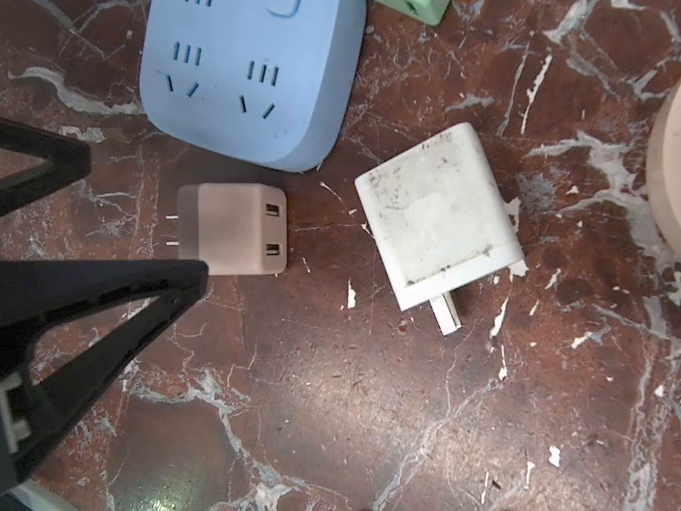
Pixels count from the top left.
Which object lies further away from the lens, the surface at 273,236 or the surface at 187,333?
The surface at 187,333 is further.
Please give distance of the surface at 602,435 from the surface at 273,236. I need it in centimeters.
I'd say 18 centimeters.
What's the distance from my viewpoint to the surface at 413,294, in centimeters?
18 centimeters.
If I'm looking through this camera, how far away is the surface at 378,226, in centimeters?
Estimated at 19 centimeters.
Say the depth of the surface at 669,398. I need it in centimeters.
Looks like 16 centimeters.
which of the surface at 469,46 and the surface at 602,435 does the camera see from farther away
The surface at 469,46, I'd say.
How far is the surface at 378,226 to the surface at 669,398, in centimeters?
Close to 14 centimeters.
